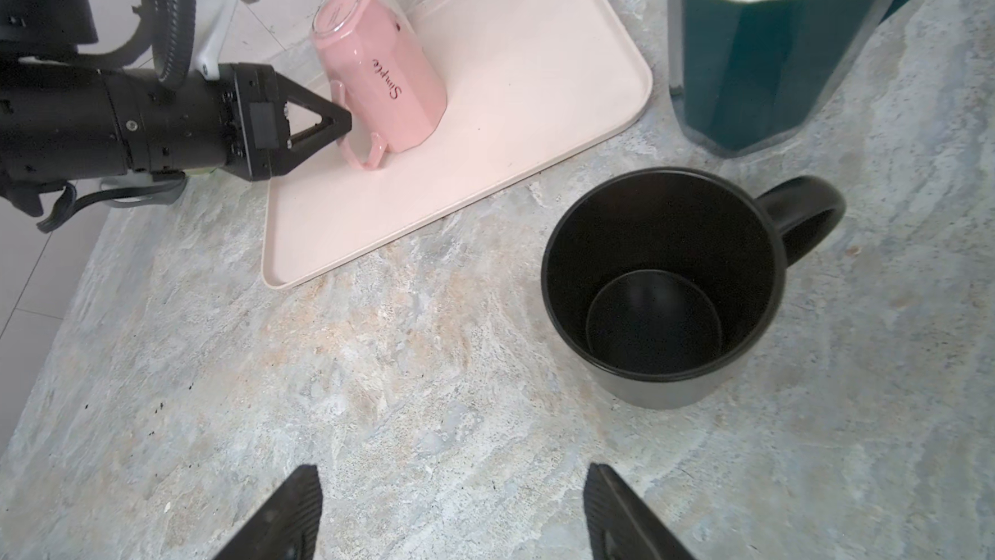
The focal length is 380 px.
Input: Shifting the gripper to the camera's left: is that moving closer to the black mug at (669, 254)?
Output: No.
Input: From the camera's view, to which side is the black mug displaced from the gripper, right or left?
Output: Right.
